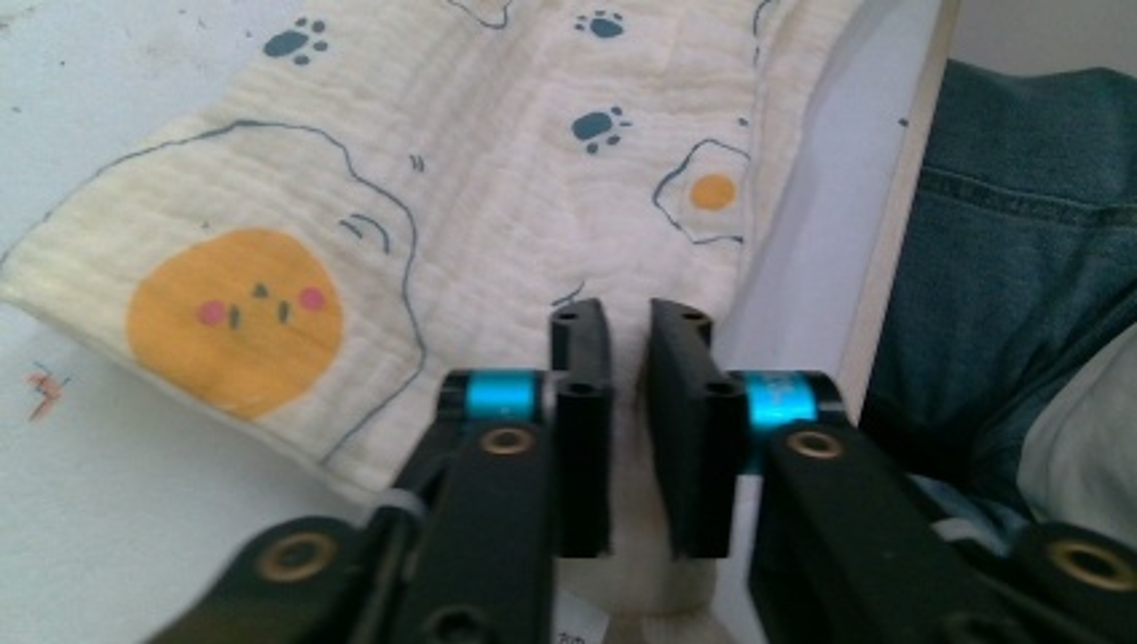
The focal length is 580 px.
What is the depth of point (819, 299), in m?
0.141
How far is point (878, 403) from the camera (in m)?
0.307
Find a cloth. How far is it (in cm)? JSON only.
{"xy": [470, 162], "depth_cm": 13.7}
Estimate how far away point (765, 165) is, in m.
0.159
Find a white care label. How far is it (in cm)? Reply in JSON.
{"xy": [577, 618], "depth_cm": 9.5}
